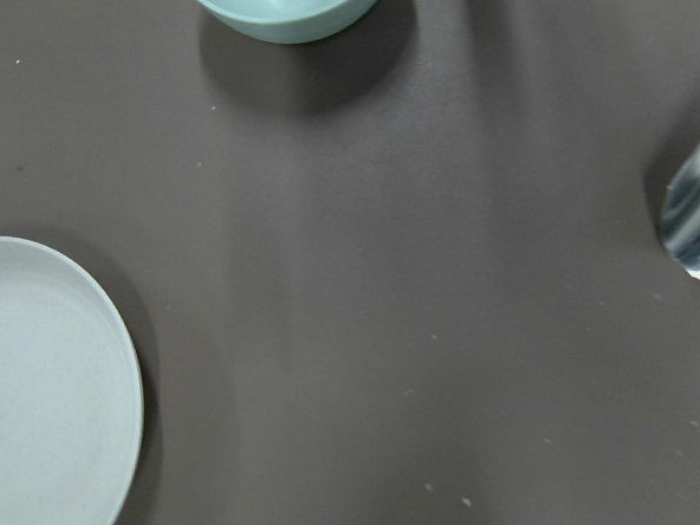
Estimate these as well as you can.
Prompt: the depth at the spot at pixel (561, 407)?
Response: ~278 millimetres

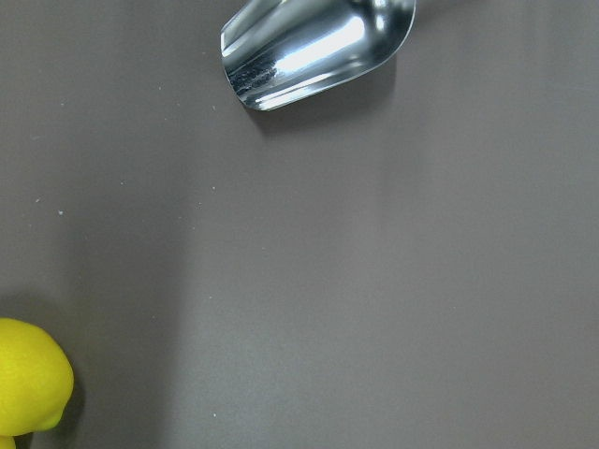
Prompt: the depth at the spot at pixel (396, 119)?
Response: ~346 millimetres

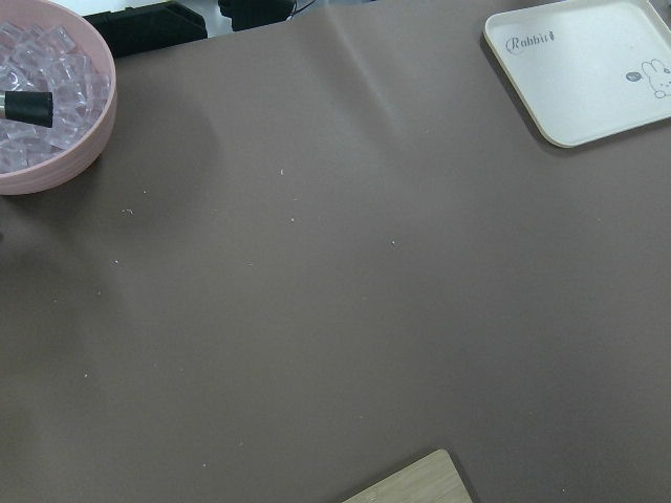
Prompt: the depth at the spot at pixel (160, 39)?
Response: ~574 millimetres

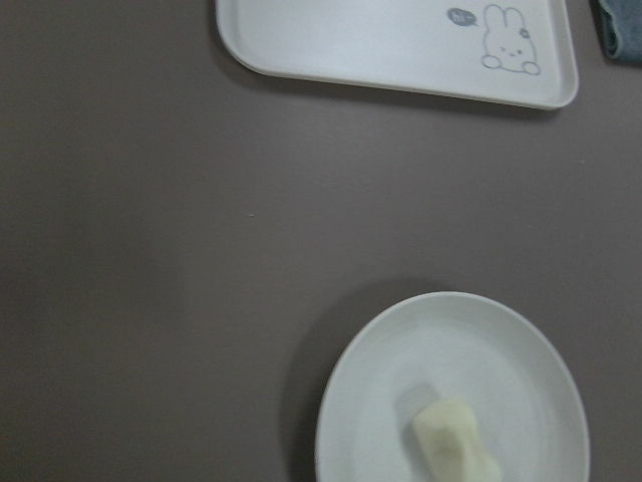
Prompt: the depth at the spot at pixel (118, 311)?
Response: ~277 millimetres

